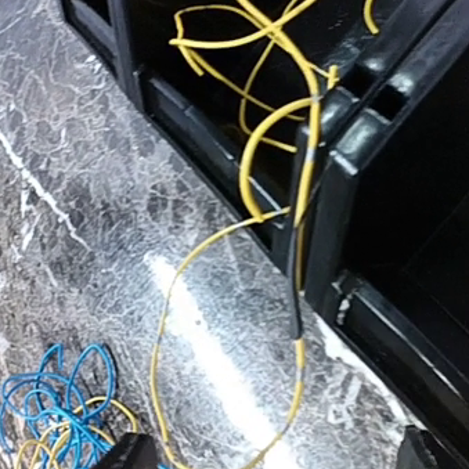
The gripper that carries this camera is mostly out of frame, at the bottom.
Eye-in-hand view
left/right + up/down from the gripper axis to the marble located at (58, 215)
Go 5.2in left and 1.1in down.

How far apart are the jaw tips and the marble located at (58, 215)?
Something like 8.9in.

